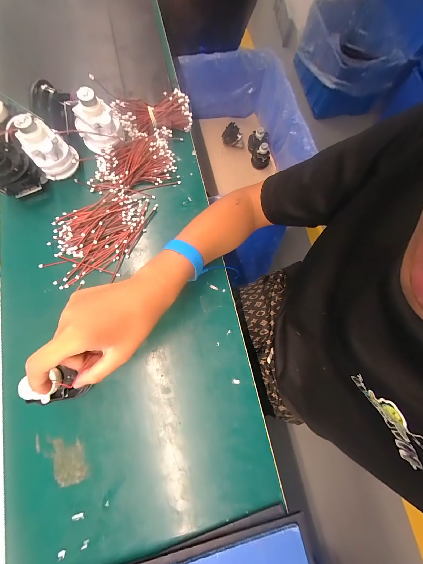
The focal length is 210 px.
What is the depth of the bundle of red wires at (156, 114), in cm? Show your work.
Opposite edges: (116, 115), (189, 100)
Real size ≈ 13.5 cm
Size in the image = √((189 − 116)² + (115 − 100)²) = 75 px
Depth = focal length × real size ÷ size in the image = 210 × 13.5 ÷ 75 = 37.8 cm
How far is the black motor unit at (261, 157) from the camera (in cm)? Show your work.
Opposite edges: (261, 142), (261, 170)
Real size ≈ 10.3 cm
Size in the image = 170 − 142 = 28 px
Depth = focal length × real size ÷ size in the image = 210 × 10.3 ÷ 28 = 77.2 cm
